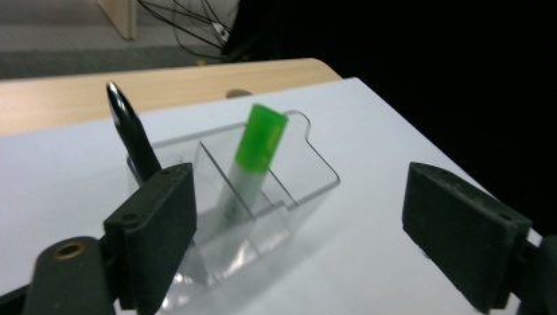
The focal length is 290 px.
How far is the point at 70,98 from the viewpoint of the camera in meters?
0.31

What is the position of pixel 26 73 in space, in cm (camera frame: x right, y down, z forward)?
(-101.1, -33.7, 115.8)

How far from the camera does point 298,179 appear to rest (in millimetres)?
228

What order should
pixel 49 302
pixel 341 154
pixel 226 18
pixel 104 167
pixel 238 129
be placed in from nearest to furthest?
1. pixel 49 302
2. pixel 238 129
3. pixel 104 167
4. pixel 341 154
5. pixel 226 18

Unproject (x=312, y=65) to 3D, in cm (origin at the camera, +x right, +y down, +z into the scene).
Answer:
(6.6, -17.8, 56.5)

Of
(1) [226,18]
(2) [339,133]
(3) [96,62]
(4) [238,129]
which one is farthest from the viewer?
(1) [226,18]

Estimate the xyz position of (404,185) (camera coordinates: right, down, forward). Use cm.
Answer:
(16.3, 3.6, 37.8)

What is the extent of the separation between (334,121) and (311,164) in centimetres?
21.4

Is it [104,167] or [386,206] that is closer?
[104,167]

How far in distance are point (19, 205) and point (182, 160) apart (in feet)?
0.44

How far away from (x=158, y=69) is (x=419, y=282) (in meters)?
1.50

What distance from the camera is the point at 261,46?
4.444 ft

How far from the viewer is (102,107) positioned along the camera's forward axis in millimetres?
320

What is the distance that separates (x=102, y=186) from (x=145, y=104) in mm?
139

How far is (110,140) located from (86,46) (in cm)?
145.5

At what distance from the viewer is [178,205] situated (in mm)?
81

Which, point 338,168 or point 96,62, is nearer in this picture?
point 338,168

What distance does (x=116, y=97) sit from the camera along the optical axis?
0.412ft

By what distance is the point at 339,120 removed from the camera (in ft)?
1.41

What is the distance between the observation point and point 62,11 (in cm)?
150.4

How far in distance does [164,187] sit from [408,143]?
17.34 inches

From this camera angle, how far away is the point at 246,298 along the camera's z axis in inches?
8.56
